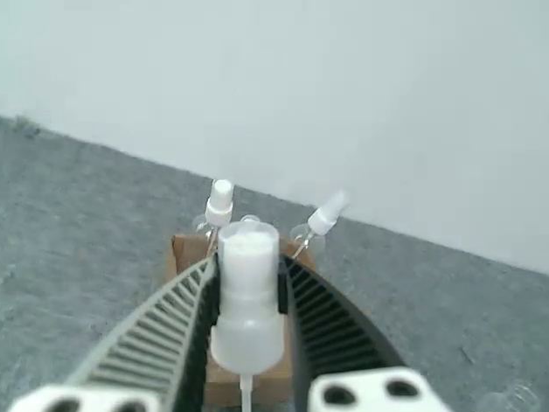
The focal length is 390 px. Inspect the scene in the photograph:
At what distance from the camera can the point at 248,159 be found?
1.981 ft

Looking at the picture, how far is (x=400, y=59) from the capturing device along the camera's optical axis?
0.507 meters

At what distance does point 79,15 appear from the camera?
47.2cm

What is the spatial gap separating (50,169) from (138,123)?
14.1 cm

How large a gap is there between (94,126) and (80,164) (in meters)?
0.109

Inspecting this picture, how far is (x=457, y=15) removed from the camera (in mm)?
464

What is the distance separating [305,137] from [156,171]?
214mm

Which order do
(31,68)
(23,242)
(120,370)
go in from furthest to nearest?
(31,68)
(23,242)
(120,370)

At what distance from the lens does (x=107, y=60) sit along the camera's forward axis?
0.504 meters

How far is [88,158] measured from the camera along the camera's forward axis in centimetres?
49.3

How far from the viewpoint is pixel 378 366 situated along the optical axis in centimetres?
8.4

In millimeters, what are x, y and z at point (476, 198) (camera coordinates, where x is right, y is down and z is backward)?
(321, -12, -632)

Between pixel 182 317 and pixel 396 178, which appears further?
pixel 396 178

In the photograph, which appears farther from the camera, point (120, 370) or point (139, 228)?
point (139, 228)

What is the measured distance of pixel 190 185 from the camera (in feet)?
1.725

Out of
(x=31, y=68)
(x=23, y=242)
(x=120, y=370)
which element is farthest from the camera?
(x=31, y=68)

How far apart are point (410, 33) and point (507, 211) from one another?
0.349 meters

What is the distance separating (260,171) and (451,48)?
0.307 meters

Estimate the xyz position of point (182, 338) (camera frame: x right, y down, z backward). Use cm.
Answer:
(-2.2, 3.1, -9.2)

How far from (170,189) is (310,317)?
43.3cm

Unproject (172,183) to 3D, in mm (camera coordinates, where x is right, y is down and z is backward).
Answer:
(-134, -30, -517)

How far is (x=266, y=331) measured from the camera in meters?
0.132

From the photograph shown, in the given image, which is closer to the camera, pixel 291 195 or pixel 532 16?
pixel 532 16
